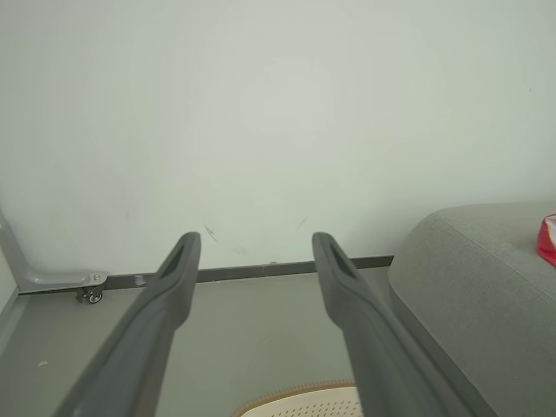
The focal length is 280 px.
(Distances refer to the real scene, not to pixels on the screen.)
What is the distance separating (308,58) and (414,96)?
11.50 inches

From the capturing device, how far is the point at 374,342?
0.060 metres

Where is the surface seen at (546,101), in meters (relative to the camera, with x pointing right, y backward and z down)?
(0.771, -0.820, -0.309)

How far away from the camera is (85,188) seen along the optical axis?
64.0 centimetres

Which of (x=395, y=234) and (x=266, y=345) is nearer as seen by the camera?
(x=266, y=345)

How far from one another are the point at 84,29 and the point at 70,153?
0.830 feet

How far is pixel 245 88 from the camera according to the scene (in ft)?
2.064

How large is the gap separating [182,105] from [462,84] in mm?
694

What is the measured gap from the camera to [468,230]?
0.596m

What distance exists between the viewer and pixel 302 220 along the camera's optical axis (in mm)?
836

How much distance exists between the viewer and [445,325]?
0.589 metres

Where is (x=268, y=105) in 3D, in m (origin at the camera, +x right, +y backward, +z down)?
(-0.022, -0.657, -0.237)

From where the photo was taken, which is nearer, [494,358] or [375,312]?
[375,312]

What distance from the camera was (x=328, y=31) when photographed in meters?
0.614

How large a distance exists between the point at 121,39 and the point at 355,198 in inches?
26.91

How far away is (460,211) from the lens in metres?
0.655

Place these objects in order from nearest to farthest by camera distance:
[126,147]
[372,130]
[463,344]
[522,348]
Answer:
[522,348]
[463,344]
[126,147]
[372,130]

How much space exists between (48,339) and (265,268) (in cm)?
59.0

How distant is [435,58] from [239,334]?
2.725 ft

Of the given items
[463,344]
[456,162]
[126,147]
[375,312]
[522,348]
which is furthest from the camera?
[456,162]

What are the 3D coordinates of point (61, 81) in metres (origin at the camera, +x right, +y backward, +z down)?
(-0.436, -0.540, -0.258)

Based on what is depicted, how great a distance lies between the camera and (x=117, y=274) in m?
0.765

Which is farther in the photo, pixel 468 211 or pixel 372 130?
pixel 372 130
